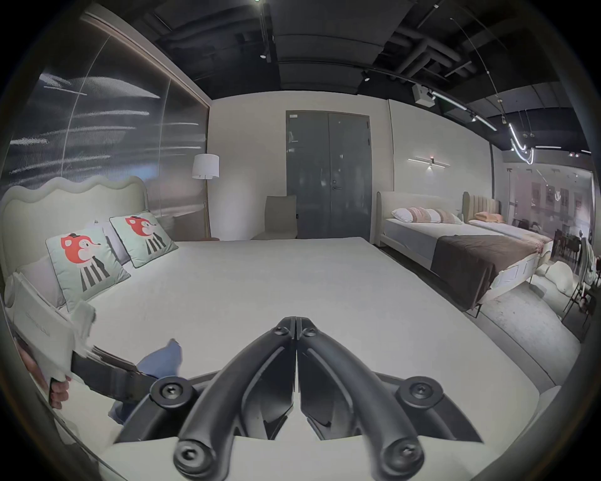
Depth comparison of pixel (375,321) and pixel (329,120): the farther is pixel (329,120).
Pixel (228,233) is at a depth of 284 centimeters.
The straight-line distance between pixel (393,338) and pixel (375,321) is 8 centimeters.
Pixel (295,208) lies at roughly 200 centimeters from the camera.
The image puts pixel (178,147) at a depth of 179 centimeters.
